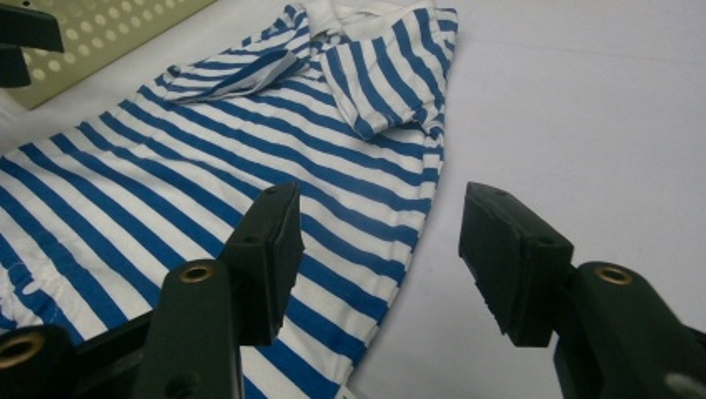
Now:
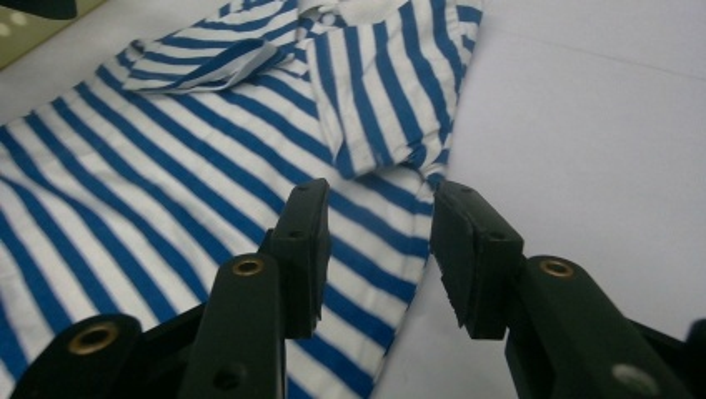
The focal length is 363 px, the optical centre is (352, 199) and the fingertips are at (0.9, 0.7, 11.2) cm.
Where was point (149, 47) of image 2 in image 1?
[184, 69]
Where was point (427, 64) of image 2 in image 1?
[419, 59]
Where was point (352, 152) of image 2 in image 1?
[366, 119]
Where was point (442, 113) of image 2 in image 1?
[435, 90]
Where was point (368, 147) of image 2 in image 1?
[380, 113]
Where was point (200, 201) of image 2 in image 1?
[240, 168]
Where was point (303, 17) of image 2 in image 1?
[314, 40]
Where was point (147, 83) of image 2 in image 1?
[184, 94]
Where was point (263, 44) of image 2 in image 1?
[286, 53]
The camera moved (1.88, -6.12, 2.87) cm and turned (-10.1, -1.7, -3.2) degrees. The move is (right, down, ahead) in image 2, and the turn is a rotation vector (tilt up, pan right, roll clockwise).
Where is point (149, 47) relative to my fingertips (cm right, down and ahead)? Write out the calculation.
Match in image 1: (184, 69)
Lens distortion: small
With the camera's turn undone = (184, 69) rotated by (10.1, 1.7, 3.2) degrees = (193, -16)
Parallax in y = -16 - 47 = -63 px
Pixels from centre = -16 - 199 = -215 px
Depth = (focal length * move down - pixels from centre * move ahead) / parallax = (363 * (-6.12) - (-215) * 2.87) / (-63) = (-2221.56 - (-617.05)) / (-63) = -1604.51 / (-63) = 25.5 cm
Right of the camera ~ -14.5 cm
Down from the camera ~ -10.8 cm
Offset = (right, down, depth) - fingertips = (-14.5, -10.8, 25.5) - (0.9, 0.7, 11.2) = (-15.4, -11.5, 14.3) cm
Between the fingers? no
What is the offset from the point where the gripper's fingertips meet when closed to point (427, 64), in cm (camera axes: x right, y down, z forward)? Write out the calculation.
Match in image 1: (419, 59)
Lens distortion: small
With the camera's turn undone = (419, 59) rotated by (10.1, 1.7, 3.2) degrees = (447, -17)
Parallax in y = -17 - 64 = -81 px
Pixels from centre = -17 - 199 = -216 px
Depth = (focal length * move down - pixels from centre * move ahead) / parallax = (363 * (-6.12) - (-216) * 2.87) / (-81) = (-2221.56 - (-619.92)) / (-81) = -1601.64 / (-81) = 19.8 cm
Right of the camera = (x - centre x) * depth / focal length = (427 - 352) * 19.8 / 363 = 4.1 cm
Down from the camera = (y - centre y) * depth / focal length = (64 - 199) * 19.8 / 363 = -7.4 cm
Offset = (right, down, depth) - fingertips = (4.1, -7.4, 19.8) - (0.9, 0.7, 11.2) = (3.2, -8.1, 8.6) cm
Between the fingers? no
